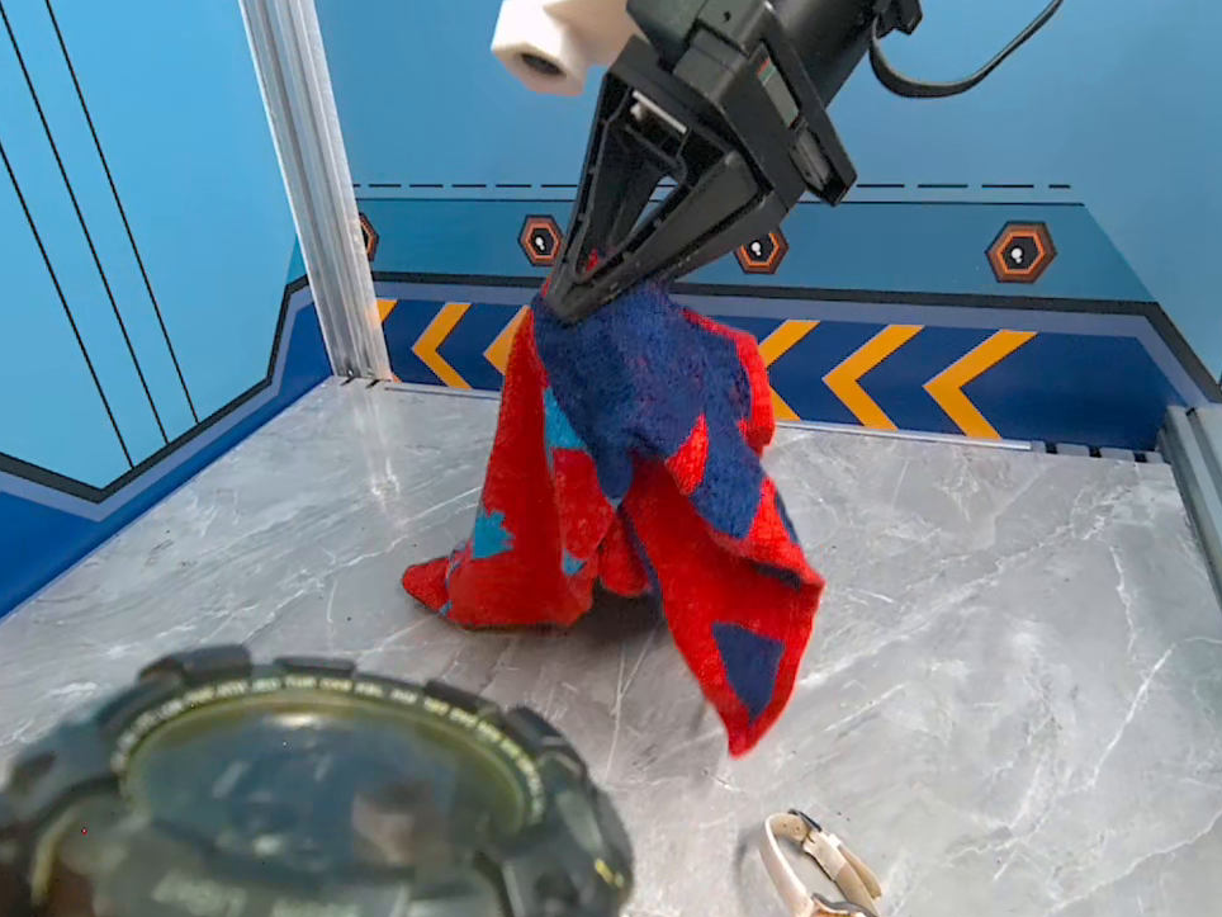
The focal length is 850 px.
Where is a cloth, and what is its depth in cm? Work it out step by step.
Pixel: (625, 502)
Opposite edges: (498, 426), (821, 577)
Size in pixels = sqrt((821 - 498)**2 + (577 - 426)**2) = 357 px
Real size ~ 15.8 cm
Depth = focal length * real size / size in pixels = 850 * 15.8 / 357 = 37.6 cm
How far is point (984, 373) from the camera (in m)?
0.70
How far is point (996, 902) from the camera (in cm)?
34.2
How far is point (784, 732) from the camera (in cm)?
42.2
